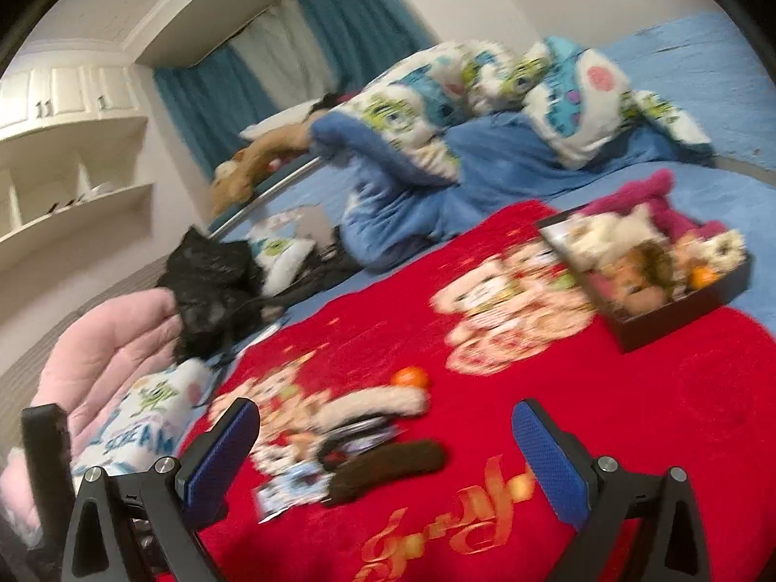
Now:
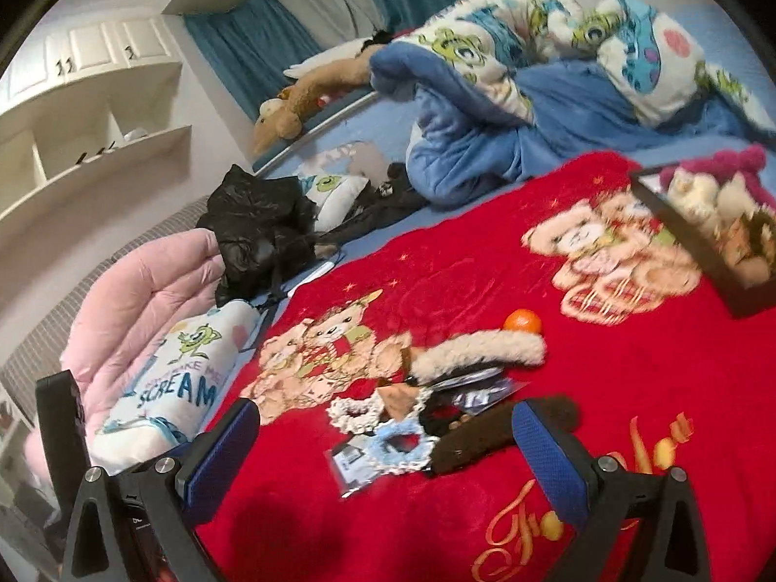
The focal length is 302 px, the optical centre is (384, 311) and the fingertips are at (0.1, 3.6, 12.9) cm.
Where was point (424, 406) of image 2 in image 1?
[319, 450]
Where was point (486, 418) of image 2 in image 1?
[365, 458]
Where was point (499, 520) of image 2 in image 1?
[377, 542]
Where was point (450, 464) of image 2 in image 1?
[340, 496]
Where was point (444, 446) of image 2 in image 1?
[334, 481]
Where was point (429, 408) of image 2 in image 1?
[326, 450]
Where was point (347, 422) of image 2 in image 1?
[268, 464]
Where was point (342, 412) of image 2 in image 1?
[264, 457]
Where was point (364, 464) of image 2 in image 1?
[278, 497]
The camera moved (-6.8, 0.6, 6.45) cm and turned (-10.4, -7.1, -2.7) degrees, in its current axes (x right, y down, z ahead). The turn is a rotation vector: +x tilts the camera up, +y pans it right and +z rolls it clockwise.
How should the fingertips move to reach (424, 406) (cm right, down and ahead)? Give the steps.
Same point in image 1: (319, 450)
Lens distortion: too large to triangulate
Depth ≈ 23.2 cm
Right of the camera ≈ 3.2 cm
Down from the camera ≈ 7.6 cm
Offset = (right, down, depth) - fingertips = (3.2, 7.6, 23.2) - (0.1, 3.6, 12.9) = (3.1, 4.0, 10.3) cm
Is that point where the fingertips would close? no
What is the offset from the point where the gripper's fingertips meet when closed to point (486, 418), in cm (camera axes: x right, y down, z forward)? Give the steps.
Same point in image 1: (365, 458)
Lens distortion: too large to triangulate
Depth ≈ 20.8 cm
Right of the camera ≈ 7.6 cm
Down from the camera ≈ 8.0 cm
Offset = (right, down, depth) - fingertips = (7.6, 8.0, 20.8) - (0.1, 3.6, 12.9) = (7.5, 4.4, 7.9) cm
Is that point where the fingertips would close? no
